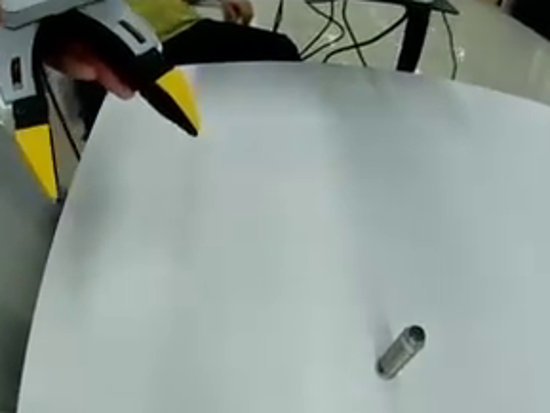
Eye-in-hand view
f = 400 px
Prompt: Quick check: how far is the spot at pixel (354, 172) from the spot at pixel (522, 216), in centimetres?
Response: About 19 cm.

Prompt: Out of the spot at pixel (360, 275) and the spot at pixel (431, 118), which is closer in?
Response: The spot at pixel (360, 275) is closest.

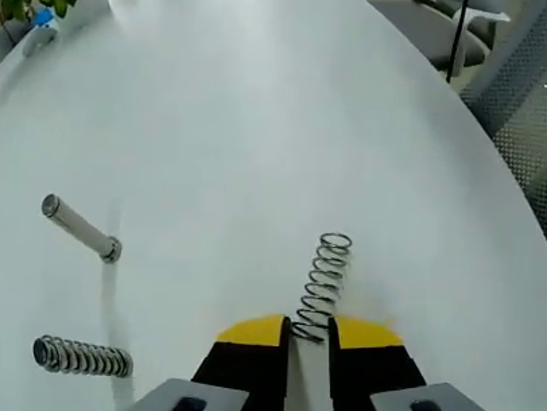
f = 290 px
Prompt: Quick check: how far is the spring seen at (324, 282) from the spot at pixel (376, 330), in centimetres?
Response: About 5 cm.

Prompt: Out of the spring seen at (324, 282) and the spot at pixel (279, 329), which is closer in?
Response: The spot at pixel (279, 329) is closest.

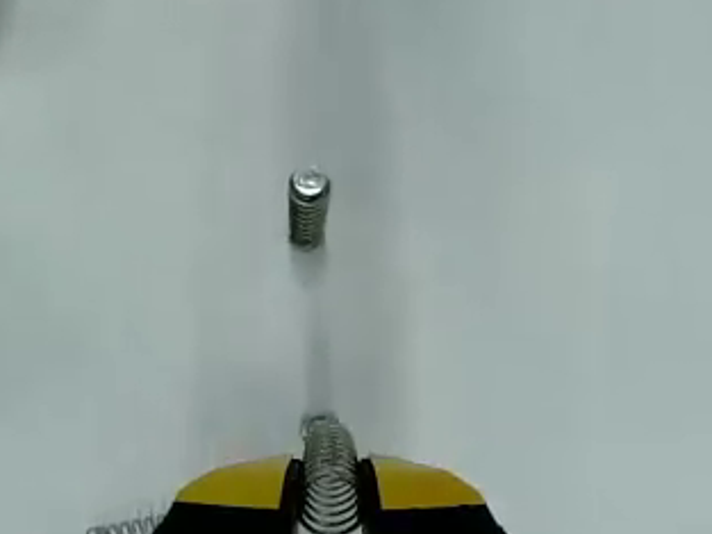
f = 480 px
Prompt: Quick check: how far is the spot at pixel (142, 526) from the spot at pixel (51, 341), in centimetres?
Response: About 10 cm.

Prompt: Out of the spot at pixel (142, 526) and the spot at pixel (146, 1), which is closer in?
Response: The spot at pixel (142, 526) is closest.

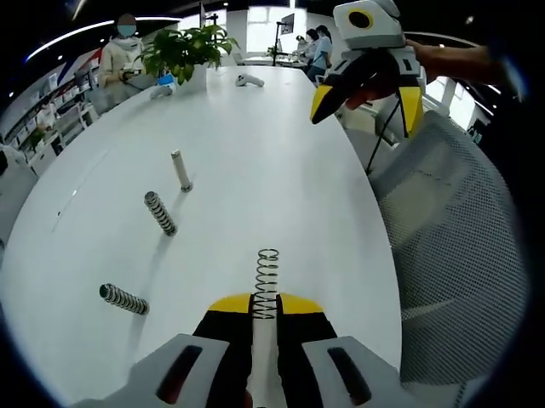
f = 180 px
Prompt: Quick check: how far is the spot at pixel (319, 269) from the spot at pixel (149, 181), in centimetres?
Response: About 27 cm.

Prompt: Out of the spot at pixel (149, 181) and the spot at pixel (227, 289), which is closer in?
Response: The spot at pixel (227, 289) is closest.

